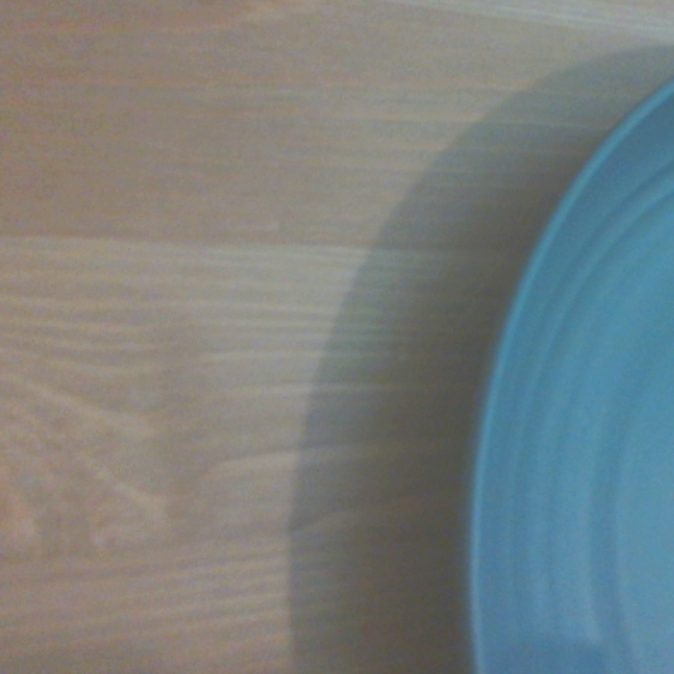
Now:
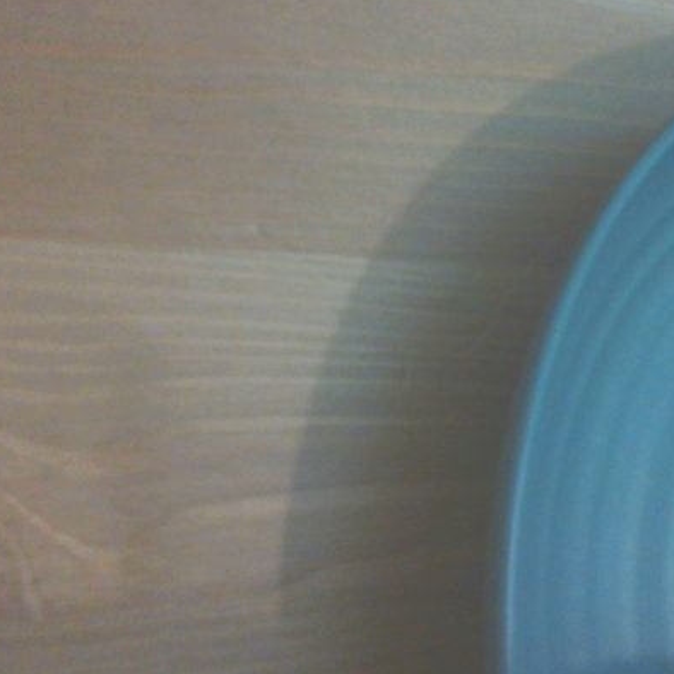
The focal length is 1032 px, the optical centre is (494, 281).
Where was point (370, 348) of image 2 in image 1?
[371, 326]
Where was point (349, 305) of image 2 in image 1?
[354, 290]
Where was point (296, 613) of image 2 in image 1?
[315, 546]
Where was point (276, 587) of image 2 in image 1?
[297, 525]
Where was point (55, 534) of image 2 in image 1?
[118, 482]
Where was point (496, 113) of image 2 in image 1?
[476, 124]
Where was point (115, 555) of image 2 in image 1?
[167, 498]
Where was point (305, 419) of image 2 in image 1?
[318, 387]
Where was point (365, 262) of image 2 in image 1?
[366, 252]
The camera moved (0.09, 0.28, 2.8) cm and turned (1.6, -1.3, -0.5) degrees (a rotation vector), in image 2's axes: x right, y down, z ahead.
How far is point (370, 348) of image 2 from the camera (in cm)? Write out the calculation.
Match in image 1: (371, 326)
Lens distortion: small
With the camera's turn undone = (371, 326) rotated by (-1.6, 1.3, 0.5) degrees = (394, 354)
Shift in x = 394 - 370 = 24 px
Pixels from centre = 394 - 494 = -100 px
Depth = (focal length · move right - pixels from centre · move ahead) / shift = (1032 · 0.09 - (-100) · 2.8) / 24 = (92.88 - (-280)) / 24 = 372.88 / 24 = 15.5 cm
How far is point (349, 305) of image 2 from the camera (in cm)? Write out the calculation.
Match in image 1: (354, 290)
Lens distortion: small
With the camera's turn undone = (354, 290) rotated by (-1.6, 1.3, 0.5) degrees = (378, 318)
Shift in x = 378 - 349 = 29 px
Pixels from centre = 378 - 494 = -116 px
Depth = (focal length · move right - pixels from centre · move ahead) / shift = (1032 · 0.09 - (-116) · 2.8) / 29 = (92.88 - (-324.8)) / 29 = 417.68 / 29 = 14.4 cm
